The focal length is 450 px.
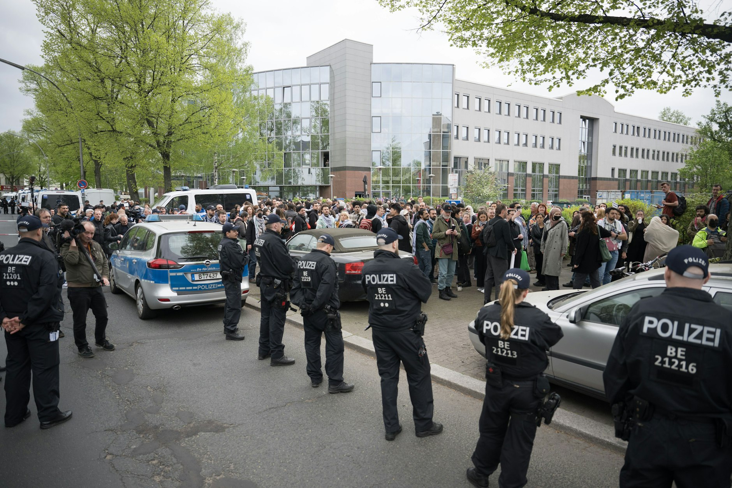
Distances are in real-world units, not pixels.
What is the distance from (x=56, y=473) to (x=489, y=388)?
339cm

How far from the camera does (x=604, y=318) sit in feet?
14.3

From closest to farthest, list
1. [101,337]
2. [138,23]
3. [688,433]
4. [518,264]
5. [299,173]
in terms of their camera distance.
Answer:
[688,433] → [101,337] → [518,264] → [138,23] → [299,173]

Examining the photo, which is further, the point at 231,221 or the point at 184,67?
the point at 184,67

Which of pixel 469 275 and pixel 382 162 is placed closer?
pixel 469 275

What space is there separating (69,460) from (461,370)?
4.07 meters

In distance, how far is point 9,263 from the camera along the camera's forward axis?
424 centimetres

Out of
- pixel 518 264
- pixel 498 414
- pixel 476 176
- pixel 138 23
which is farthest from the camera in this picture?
pixel 476 176

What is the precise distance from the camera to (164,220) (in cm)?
1013

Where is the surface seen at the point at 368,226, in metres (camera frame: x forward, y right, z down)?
(10.38, 0.05, -0.41)

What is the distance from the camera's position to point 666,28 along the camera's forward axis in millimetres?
7211

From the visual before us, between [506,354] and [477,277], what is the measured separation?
7.72 meters

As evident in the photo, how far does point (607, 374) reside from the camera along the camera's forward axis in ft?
8.73

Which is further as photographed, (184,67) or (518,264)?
(184,67)

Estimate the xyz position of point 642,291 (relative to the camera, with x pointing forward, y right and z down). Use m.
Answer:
(4.17, 2.56, 0.44)

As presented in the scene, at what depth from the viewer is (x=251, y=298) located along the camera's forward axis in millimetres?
9820

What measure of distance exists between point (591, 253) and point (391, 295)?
583 cm

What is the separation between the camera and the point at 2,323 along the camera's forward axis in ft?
13.7

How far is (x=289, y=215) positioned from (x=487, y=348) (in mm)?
9067

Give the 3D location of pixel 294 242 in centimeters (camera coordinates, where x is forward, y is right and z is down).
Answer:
(955, -151, -4)

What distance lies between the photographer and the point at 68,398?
4.90 m

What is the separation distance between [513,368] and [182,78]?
2238 centimetres

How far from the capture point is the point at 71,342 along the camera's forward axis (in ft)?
22.5
